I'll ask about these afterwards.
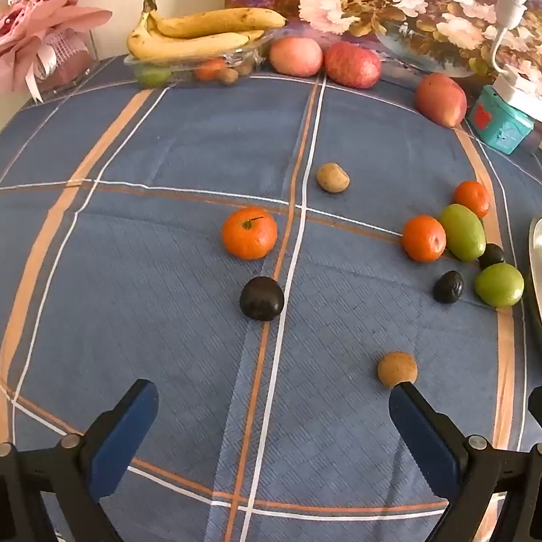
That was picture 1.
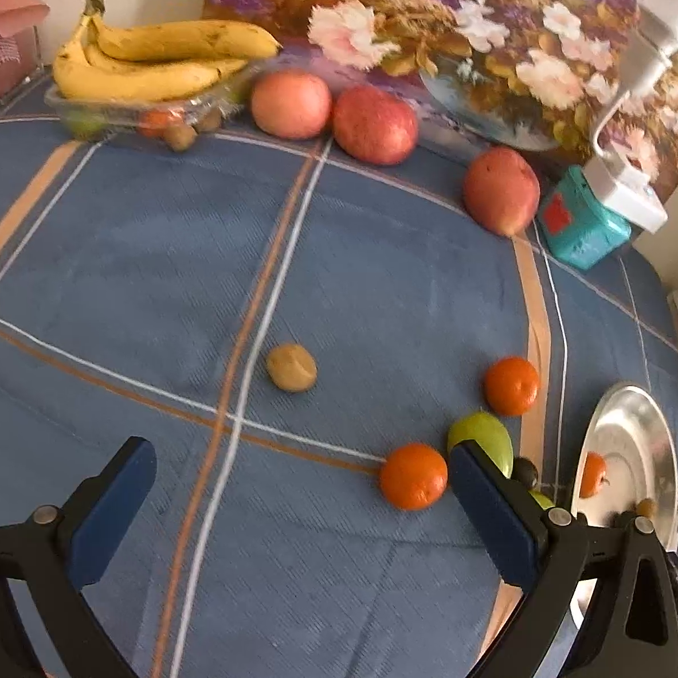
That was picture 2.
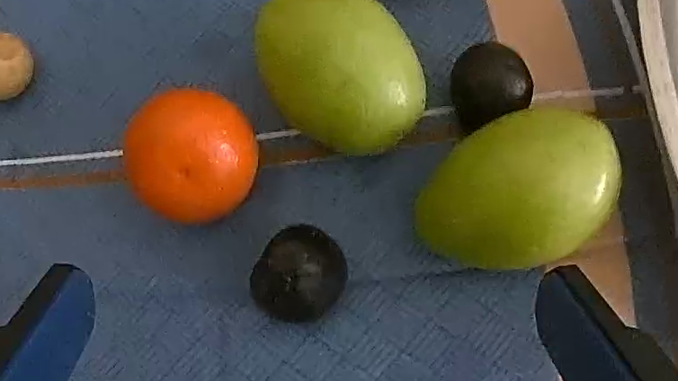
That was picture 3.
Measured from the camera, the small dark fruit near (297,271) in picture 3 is 5.2 inches away.
